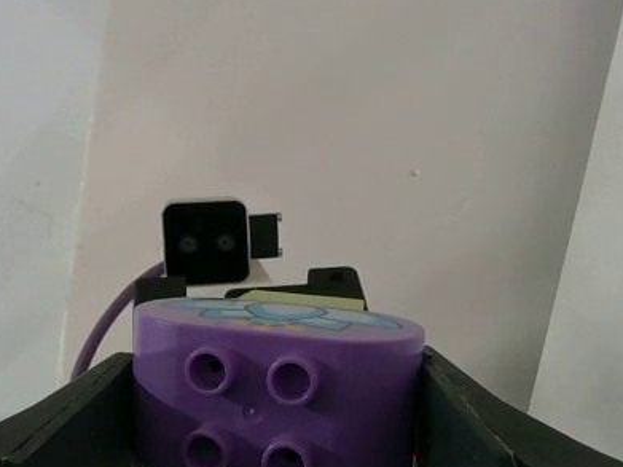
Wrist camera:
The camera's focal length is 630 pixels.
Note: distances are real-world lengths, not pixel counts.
### Based on this photo, what's the distance between point (131, 187) and point (64, 302)? A rough figure will do.
About 16 cm.

### Please determine whether point (529, 368) is closer to the camera than point (590, 255). True or false?
False.

### How much distance separates the camera from point (566, 153)? A rough figure will do.
About 72 cm.

### the depth at point (477, 322)? A rough figure will do.
About 74 cm.

### I'd like the distance from the camera to point (131, 187). A rough figure will do.
About 75 cm.

### I want to know how far point (163, 139) is from the camera. A rough figure will do.
About 74 cm.

### Could you estimate how far point (64, 302) is from the camera? A rough figure will do.
About 75 cm.

